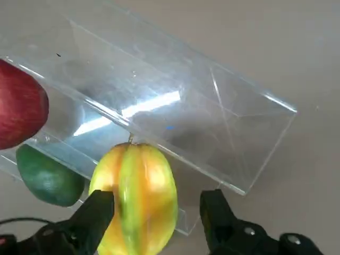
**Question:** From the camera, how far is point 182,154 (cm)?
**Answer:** Around 30.7 centimeters.

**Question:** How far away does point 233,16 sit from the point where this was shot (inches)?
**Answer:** It's about 11.5 inches away.

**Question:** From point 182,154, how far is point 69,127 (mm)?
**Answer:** Roughly 176 millimeters.

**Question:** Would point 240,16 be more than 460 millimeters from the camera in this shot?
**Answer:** No

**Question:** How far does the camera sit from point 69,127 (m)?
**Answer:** About 0.310 meters from the camera.

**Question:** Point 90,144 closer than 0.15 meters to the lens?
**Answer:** No

